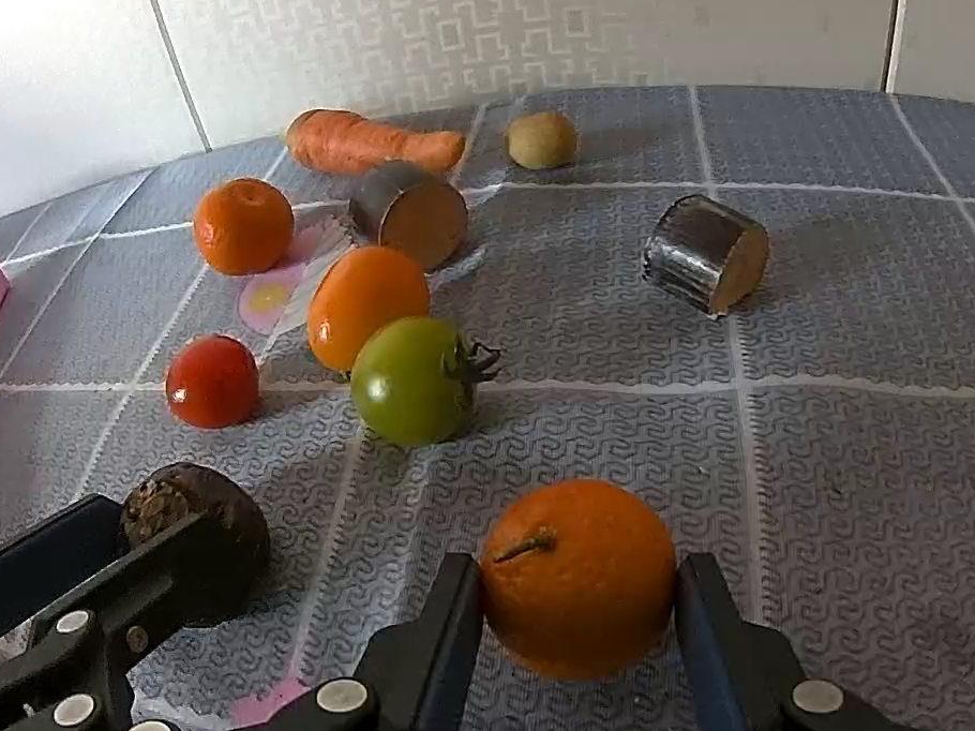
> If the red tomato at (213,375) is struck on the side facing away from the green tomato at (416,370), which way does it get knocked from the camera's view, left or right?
right
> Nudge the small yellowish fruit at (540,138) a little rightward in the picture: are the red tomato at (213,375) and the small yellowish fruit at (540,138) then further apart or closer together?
further apart
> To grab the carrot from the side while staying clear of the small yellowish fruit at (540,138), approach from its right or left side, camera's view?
left
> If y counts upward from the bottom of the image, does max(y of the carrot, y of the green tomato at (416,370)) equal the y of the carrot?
yes
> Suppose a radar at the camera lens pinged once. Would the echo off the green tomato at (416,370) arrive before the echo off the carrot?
yes
